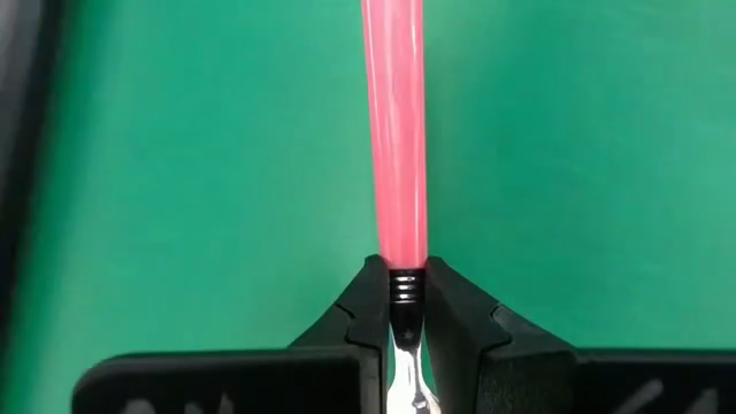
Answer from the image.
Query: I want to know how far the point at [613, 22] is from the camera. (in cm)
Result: 14.0 cm.
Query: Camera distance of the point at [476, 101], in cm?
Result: Depth: 14.3 cm.
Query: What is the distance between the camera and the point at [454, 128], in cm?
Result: Somewhere near 14.3 cm.
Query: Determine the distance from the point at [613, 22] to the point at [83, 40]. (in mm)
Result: Roughly 226 mm in a straight line.
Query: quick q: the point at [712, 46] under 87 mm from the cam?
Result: no
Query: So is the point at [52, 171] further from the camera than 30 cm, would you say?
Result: no
